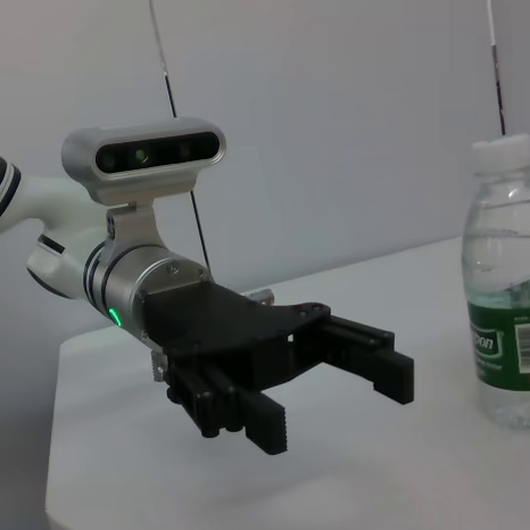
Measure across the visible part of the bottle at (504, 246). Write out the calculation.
True span ≈ 18.0 cm
Opposite edges: (504, 137), (504, 425)
Span in the image = 425 - 137 = 288 px
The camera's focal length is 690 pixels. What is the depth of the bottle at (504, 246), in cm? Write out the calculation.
Distance = focal length × true span / span in the image = 690 × 18.0 / 288 = 43.1 cm
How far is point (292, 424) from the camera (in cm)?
49.6
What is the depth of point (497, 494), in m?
0.371
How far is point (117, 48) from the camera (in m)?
0.787
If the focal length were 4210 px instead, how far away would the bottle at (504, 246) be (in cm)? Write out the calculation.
Distance = focal length × true span / span in the image = 4210 × 18.0 / 288 = 263.1 cm
